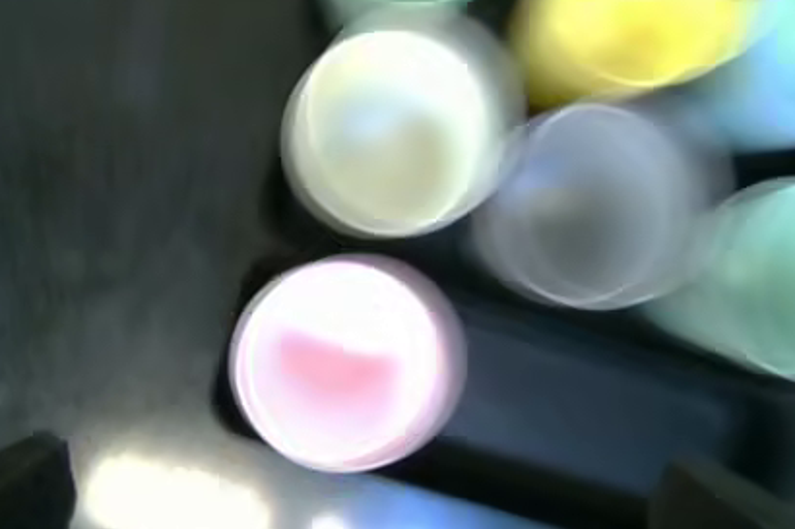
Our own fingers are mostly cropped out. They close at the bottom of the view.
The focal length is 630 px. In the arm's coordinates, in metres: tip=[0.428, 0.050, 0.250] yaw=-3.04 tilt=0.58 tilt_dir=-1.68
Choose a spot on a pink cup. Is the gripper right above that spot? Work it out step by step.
Pink cup: pixel (344, 361)
Spot straight below the gripper: (302, 417)
Gap right in the image ≈ 0.016 m
Gap up in the image ≈ 0.022 m
Image right, in the arm's axes = (cos(yaw), sin(yaw)) = (cos(-3.04), sin(-3.04)) = (-0.995, -0.101)
Image up, in the arm's axes = (-sin(yaw), cos(yaw)) = (0.101, -0.995)
Move = gap right · image right + gap up · image up = 0.016 · (-0.995, -0.101) + 0.022 · (0.101, -0.995) = (-0.014, -0.024) m
Goal = tip + move = (0.428, 0.050) + (-0.014, -0.024) = (0.414, 0.026) m
Length of the move = √((-0.014)² + (-0.024)²) = 0.028 m
Lined up (within 0.02 m)? 0.028 ≥ 0.02, so no
